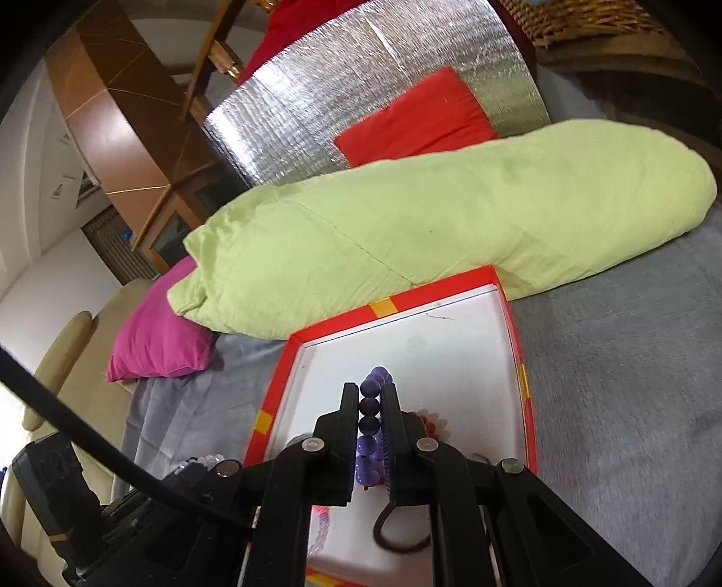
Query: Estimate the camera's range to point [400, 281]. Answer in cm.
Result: 27.8 cm.
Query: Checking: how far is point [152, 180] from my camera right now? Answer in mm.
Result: 644 mm.
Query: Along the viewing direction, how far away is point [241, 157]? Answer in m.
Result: 0.783 m.
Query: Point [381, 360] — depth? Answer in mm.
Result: 274 mm.
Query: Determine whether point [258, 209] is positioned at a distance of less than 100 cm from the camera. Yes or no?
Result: Yes.
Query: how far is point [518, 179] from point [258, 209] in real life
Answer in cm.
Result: 41.5 cm.
